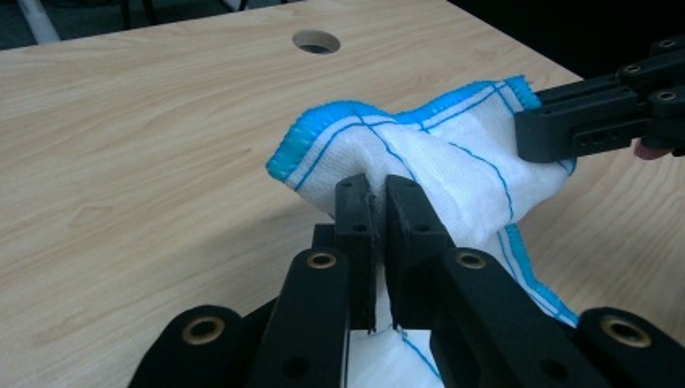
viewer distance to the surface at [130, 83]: 10.9 in
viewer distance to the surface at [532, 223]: 9.7 in
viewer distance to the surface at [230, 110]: 10.8 in
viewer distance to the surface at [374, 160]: 4.0 in
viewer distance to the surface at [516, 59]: 16.2 in
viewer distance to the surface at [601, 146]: 5.4 in
